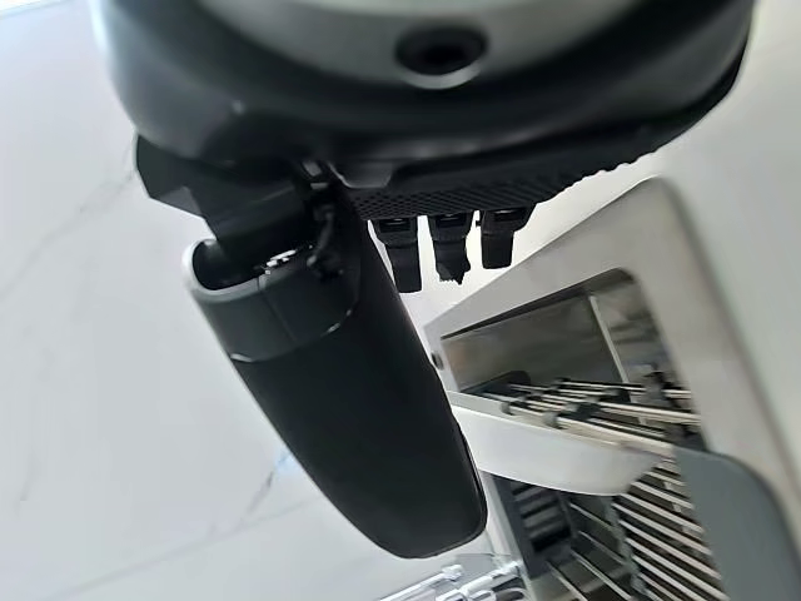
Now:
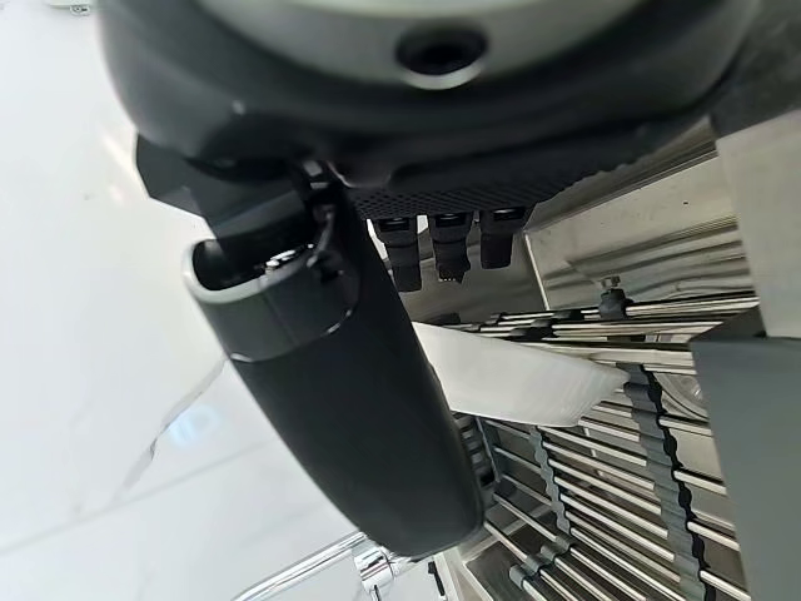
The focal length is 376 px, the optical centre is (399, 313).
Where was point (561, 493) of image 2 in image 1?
[634, 554]
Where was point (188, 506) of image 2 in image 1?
[295, 533]
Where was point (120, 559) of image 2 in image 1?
[243, 574]
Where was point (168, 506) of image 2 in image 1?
[280, 531]
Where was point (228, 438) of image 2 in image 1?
hidden
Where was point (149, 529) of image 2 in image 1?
[265, 550]
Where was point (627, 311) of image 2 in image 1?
[671, 391]
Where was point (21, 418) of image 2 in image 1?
[176, 452]
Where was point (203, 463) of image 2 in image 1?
[307, 496]
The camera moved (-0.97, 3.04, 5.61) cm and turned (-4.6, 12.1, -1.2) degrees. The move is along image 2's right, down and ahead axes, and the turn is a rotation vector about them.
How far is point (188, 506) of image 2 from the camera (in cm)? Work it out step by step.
In image 1: (295, 533)
Lens distortion: small
With the camera's turn undone = (295, 533) rotated by (4.6, -12.1, 1.2) degrees = (205, 508)
Parallax in x = 205 - 188 = 17 px
Pixels from centre = 205 - 399 = -194 px
Depth = (focal length * move right - pixels from centre * move ahead) / parallax = (376 * (-0.97) - (-194) * 5.61) / 17 = (-364.72 - (-1088.34)) / 17 = 723.62 / 17 = 42.6 cm
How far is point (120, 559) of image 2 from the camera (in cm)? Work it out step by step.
In image 1: (243, 574)
Lens distortion: small
With the camera's turn undone = (243, 574) rotated by (4.6, -12.1, 1.2) degrees = (146, 555)
Parallax in x = 146 - 120 = 26 px
Pixels from centre = 146 - 399 = -253 px
Depth = (focal length * move right - pixels from centre * move ahead) / parallax = (376 * (-0.97) - (-253) * 5.61) / 26 = (-364.72 - (-1419.33)) / 26 = 1054.61 / 26 = 40.6 cm
